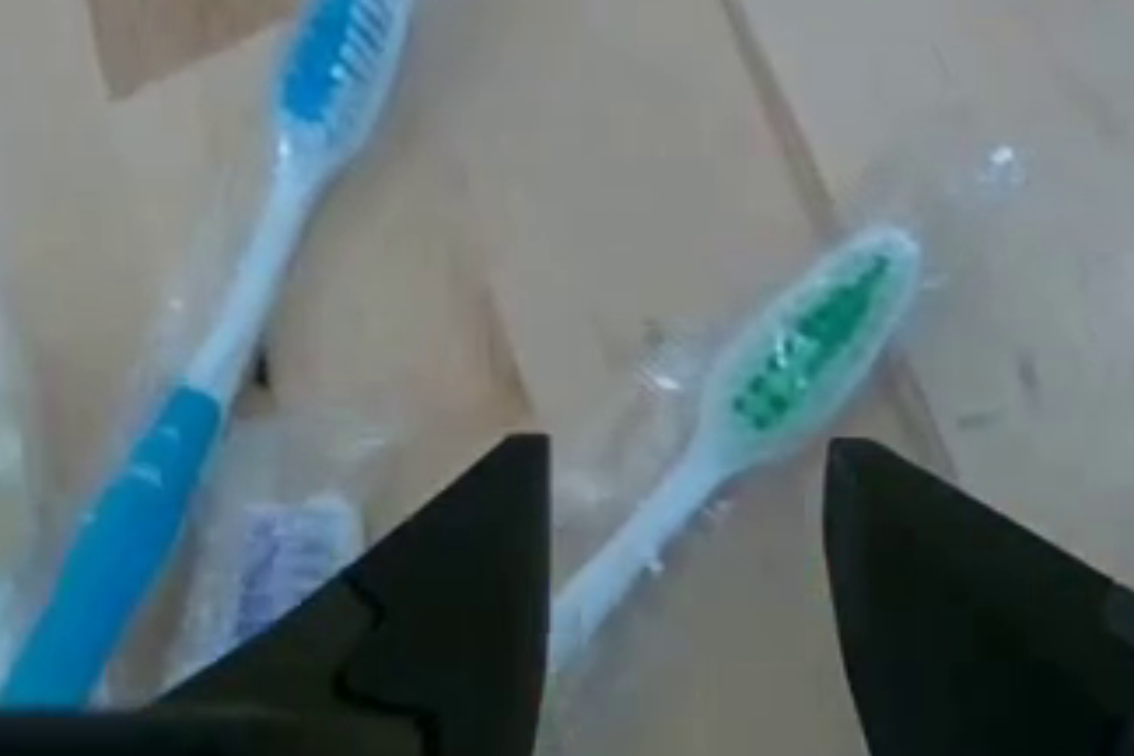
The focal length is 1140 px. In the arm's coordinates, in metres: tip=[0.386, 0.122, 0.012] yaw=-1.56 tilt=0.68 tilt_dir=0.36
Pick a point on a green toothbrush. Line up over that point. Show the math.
Green toothbrush: pixel (796, 365)
Spot straight below the gripper: (729, 501)
Error right in the image ≈ 0.008 m
Error up in the image ≈ 0.015 m
Image right, in the arm's axes = (cos(yaw), sin(yaw)) = (cos(-1.56), sin(-1.56)) = (0.011, -1.000)
Image up, in the arm's axes = (-sin(yaw), cos(yaw)) = (1.000, 0.011)
Move = error right × image right + error up × image up = 0.008 × (0.011, -1.000) + 0.015 × (1.000, 0.011) = (0.015, -0.008) m
Goal = tip + move = (0.386, 0.122) + (0.015, -0.008) = (0.401, 0.114) m
Length of the move = √(0.015² + (-0.008)²) = 0.017 m
Lined up to begin with (within 0.02 m)? 0.017 < 0.02, so yes
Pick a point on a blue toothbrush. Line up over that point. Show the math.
Blue toothbrush: pixel (344, 50)
Spot straight below the gripper: (729, 501)
Error right in the image ≈ -0.047 m
Error up in the image ≈ 0.059 m
Image right, in the arm's axes = (cos(yaw), sin(yaw)) = (cos(-1.56), sin(-1.56)) = (0.011, -1.000)
Image up, in the arm's axes = (-sin(yaw), cos(yaw)) = (1.000, 0.011)
Move = error right × image right + error up × image up = -0.047 × (0.011, -1.000) + 0.059 × (1.000, 0.011) = (0.058, 0.048) m
Goal = tip + move = (0.386, 0.122) + (0.058, 0.048) = (0.444, 0.170) m
Length of the move = √(0.058² + 0.048²) = 0.075 m
Lined up to begin with (within 0.02 m)? 0.075 ≥ 0.02, so no
